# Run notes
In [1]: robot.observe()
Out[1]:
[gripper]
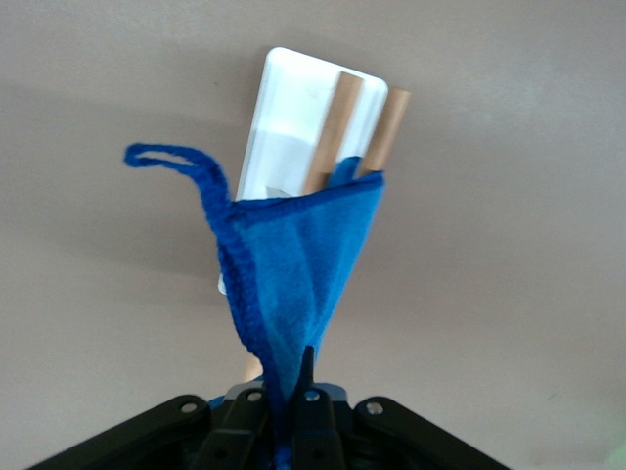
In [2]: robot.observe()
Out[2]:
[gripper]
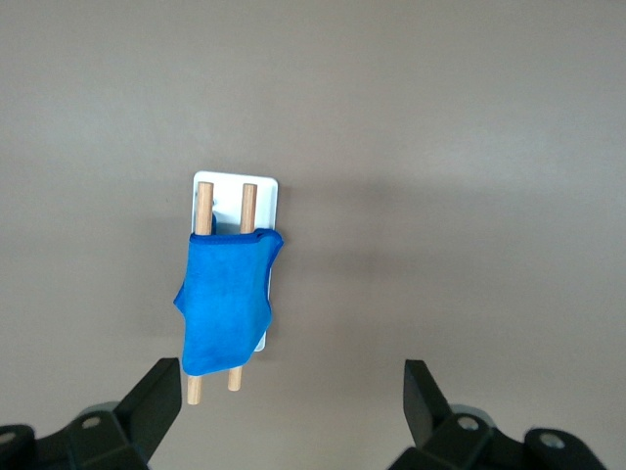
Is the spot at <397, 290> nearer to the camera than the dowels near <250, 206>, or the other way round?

The dowels near <250, 206>

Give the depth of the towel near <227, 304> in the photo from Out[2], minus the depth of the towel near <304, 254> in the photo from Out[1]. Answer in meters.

0.227 m

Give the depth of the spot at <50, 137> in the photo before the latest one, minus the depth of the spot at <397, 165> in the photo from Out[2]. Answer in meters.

-0.207 m

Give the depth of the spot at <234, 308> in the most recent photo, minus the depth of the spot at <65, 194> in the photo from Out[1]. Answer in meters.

0.079 m

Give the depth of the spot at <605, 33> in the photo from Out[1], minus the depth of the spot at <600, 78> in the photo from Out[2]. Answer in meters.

-0.167 m

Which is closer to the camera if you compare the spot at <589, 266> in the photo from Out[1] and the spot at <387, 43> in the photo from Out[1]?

The spot at <387, 43> in the photo from Out[1]

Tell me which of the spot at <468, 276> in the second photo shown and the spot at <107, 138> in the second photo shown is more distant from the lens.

The spot at <468, 276> in the second photo shown

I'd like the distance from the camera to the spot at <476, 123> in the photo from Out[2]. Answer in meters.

0.513 m

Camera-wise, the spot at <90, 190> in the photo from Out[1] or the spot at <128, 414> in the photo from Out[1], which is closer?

The spot at <90, 190> in the photo from Out[1]

